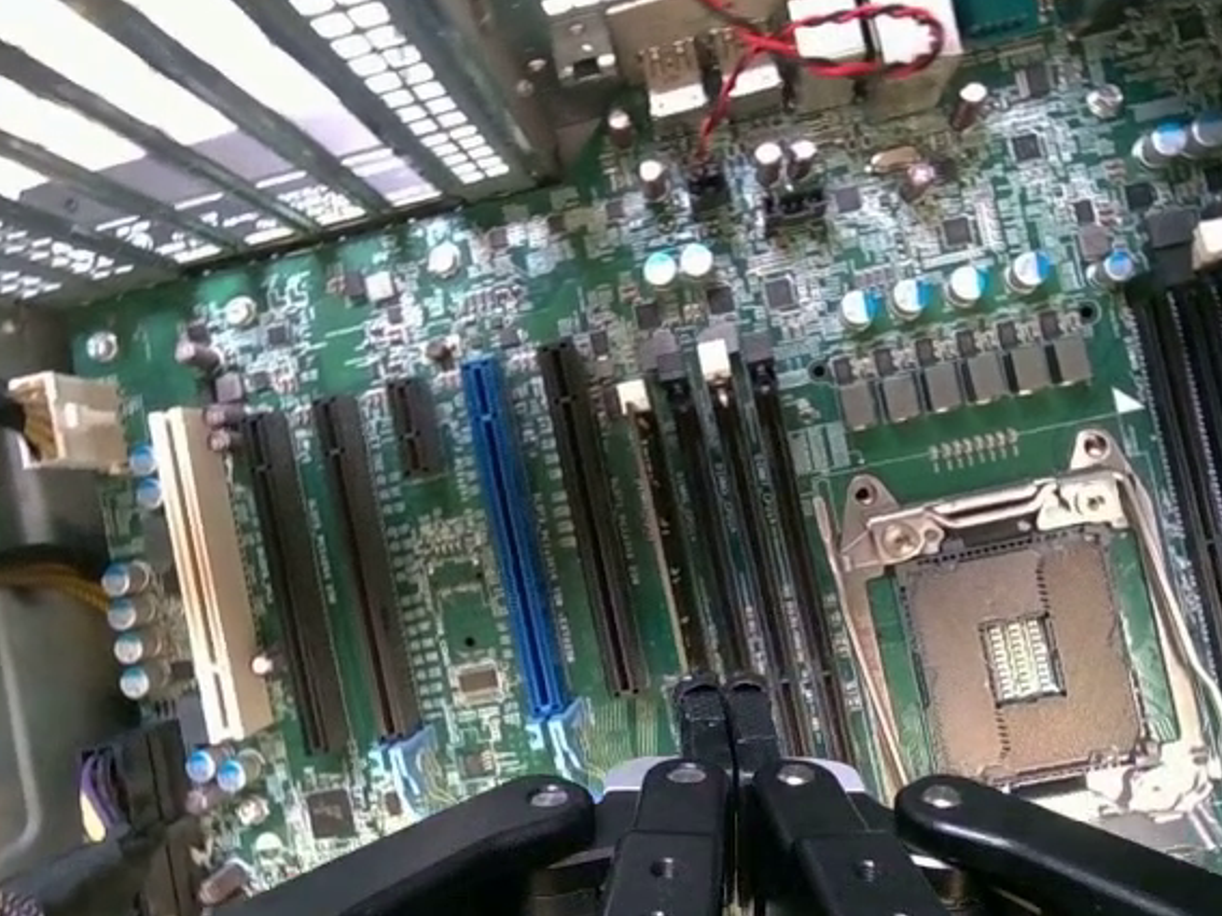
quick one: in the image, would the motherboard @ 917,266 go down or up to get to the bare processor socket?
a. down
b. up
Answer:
a. down
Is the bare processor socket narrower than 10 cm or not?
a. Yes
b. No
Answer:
a. Yes
